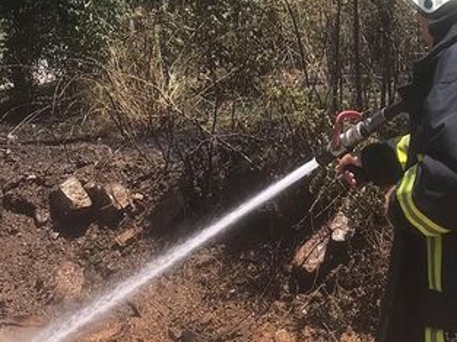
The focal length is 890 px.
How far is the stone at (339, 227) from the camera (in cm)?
528.5
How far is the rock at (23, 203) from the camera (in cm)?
610.5
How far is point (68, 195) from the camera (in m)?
6.055
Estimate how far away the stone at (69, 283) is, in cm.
574.2
